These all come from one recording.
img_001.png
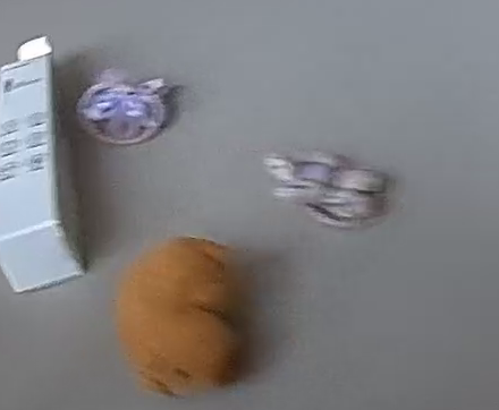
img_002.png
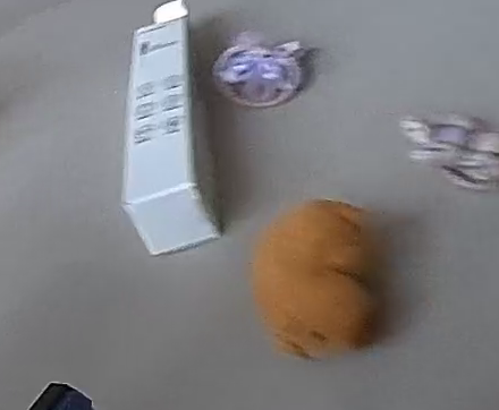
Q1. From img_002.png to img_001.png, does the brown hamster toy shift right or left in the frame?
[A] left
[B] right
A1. [A] left

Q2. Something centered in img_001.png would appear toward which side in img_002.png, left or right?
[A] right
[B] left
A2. [A] right

